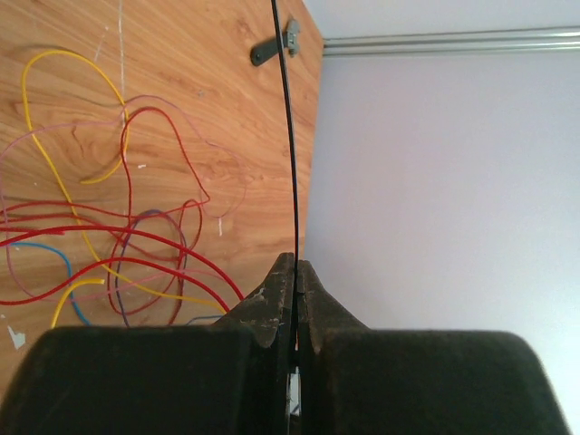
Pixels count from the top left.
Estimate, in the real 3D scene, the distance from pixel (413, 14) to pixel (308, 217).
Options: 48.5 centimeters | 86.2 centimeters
48.5 centimeters
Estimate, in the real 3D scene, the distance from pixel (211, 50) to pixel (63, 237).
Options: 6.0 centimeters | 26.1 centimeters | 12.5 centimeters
26.1 centimeters
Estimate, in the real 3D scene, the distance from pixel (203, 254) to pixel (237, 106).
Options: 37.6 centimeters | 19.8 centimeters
19.8 centimeters
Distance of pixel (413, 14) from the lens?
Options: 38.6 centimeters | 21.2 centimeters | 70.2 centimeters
70.2 centimeters
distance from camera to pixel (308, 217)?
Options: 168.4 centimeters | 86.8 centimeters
86.8 centimeters
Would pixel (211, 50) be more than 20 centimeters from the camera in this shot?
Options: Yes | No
Yes
